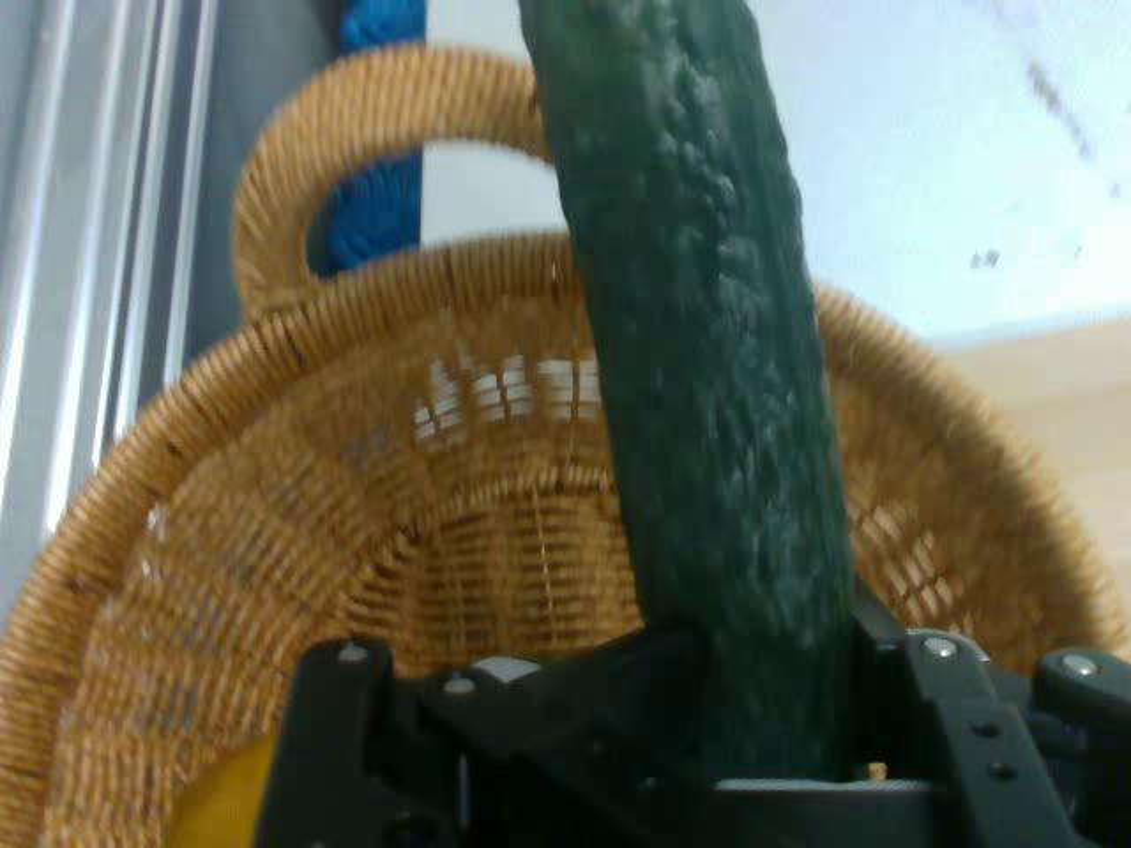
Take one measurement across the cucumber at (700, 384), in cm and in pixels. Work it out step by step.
Physical span ≈ 3.2 cm
Edges: (604, 404), (822, 360)
Span in pixels = √((822 − 604)² + (404 − 360)²) = 222 px
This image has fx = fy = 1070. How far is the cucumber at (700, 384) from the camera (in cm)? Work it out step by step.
Depth = focal length × physical span / span in pixels = 1070 × 3.2 / 222 = 15.4 cm
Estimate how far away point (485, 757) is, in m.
0.12
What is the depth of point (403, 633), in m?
0.33
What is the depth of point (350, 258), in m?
0.61
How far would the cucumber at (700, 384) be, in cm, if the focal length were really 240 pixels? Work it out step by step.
Depth = focal length × physical span / span in pixels = 240 × 3.2 / 222 = 3.5 cm
